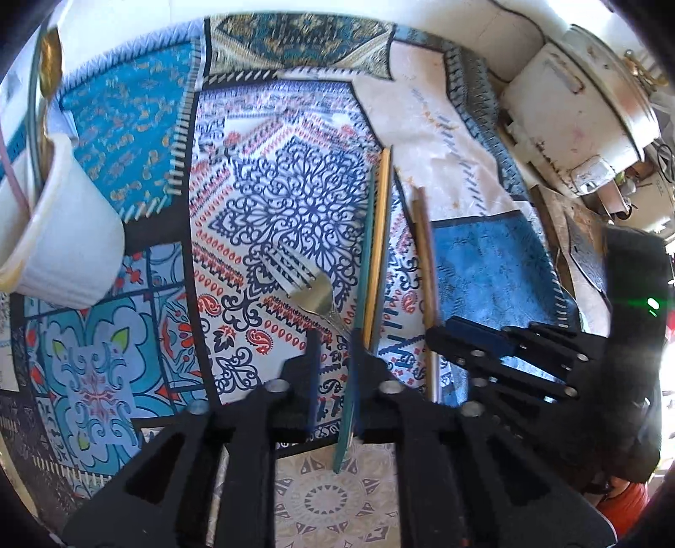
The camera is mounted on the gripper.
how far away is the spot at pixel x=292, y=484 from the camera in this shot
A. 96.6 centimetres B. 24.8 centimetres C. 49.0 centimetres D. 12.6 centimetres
D. 12.6 centimetres

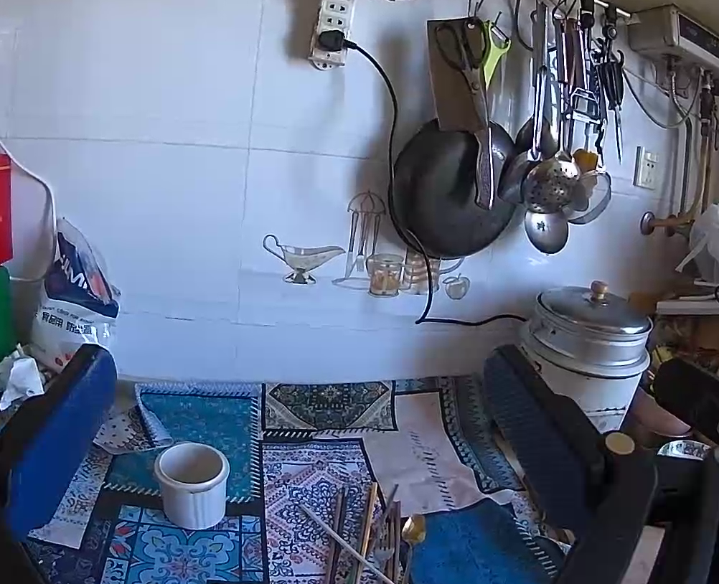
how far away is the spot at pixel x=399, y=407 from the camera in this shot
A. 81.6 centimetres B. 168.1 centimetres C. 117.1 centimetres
A. 81.6 centimetres

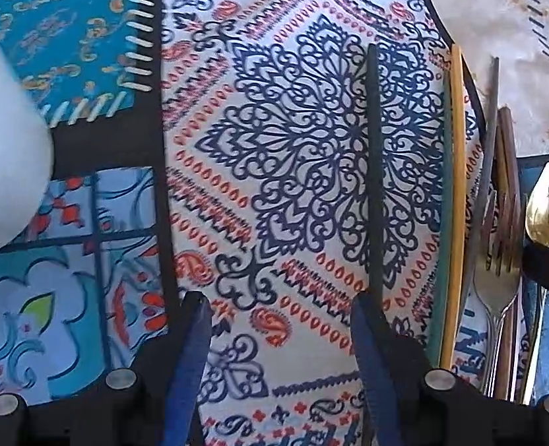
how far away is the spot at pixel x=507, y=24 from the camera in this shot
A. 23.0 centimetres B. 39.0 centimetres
A. 23.0 centimetres

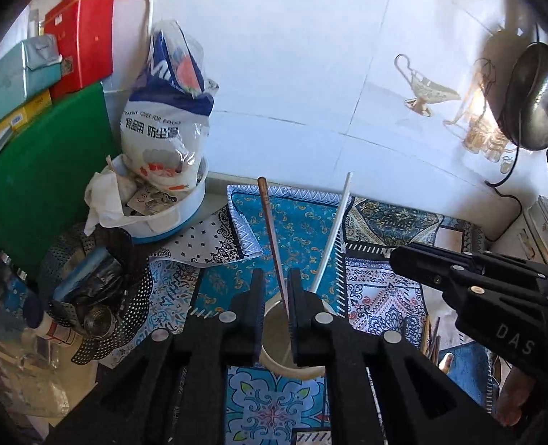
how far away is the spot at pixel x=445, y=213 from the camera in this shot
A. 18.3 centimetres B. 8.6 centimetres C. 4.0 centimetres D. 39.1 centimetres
D. 39.1 centimetres

